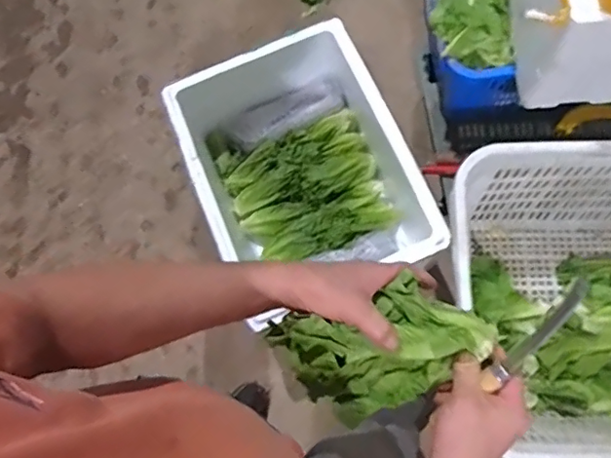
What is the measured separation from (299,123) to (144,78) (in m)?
0.50

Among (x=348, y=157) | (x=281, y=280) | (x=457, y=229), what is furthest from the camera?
(x=348, y=157)

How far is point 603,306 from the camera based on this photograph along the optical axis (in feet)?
3.74

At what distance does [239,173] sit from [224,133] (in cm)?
10.7

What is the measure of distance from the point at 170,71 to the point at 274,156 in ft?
1.47

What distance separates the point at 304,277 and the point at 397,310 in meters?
0.10

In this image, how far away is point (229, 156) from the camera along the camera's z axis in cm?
139.5

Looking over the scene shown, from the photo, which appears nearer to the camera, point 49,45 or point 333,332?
point 333,332

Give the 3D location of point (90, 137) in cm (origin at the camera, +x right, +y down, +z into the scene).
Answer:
(-60.5, -25.9, 156.2)

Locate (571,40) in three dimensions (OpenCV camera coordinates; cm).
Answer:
(40.1, -28.4, 78.5)

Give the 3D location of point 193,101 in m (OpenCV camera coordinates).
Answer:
(-0.258, -0.294, 1.259)

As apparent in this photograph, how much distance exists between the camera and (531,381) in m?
1.14

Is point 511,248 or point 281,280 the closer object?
point 281,280

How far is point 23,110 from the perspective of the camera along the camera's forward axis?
62.35 inches

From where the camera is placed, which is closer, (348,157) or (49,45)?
(348,157)

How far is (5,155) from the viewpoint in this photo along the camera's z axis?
60.40 inches

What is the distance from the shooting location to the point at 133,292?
0.45 meters

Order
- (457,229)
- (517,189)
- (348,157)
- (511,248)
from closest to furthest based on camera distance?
(457,229) → (517,189) → (511,248) → (348,157)

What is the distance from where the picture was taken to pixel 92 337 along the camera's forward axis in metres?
0.46

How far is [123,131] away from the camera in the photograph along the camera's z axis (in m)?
1.54

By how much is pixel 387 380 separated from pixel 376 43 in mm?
1199

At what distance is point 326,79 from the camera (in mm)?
1329

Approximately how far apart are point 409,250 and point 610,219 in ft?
1.57
